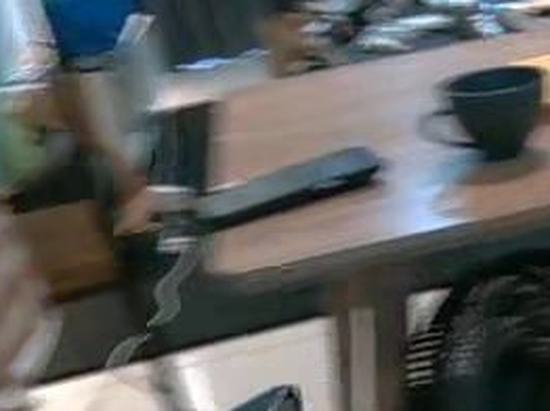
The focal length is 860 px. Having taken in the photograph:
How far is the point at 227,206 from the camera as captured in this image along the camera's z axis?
650 mm

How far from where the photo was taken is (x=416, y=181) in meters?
0.64

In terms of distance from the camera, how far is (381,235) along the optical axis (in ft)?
1.85

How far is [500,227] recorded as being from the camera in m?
0.55

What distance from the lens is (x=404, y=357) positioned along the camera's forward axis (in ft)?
2.21

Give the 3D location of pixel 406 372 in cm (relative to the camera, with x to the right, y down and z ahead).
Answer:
(10.6, 13.4, 67.6)

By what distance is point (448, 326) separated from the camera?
2.252 ft

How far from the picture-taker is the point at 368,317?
2.214ft

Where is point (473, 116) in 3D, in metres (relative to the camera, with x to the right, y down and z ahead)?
(0.148, -0.067, 0.630)

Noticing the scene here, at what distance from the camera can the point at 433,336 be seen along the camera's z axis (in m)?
0.68

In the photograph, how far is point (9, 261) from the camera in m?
1.16
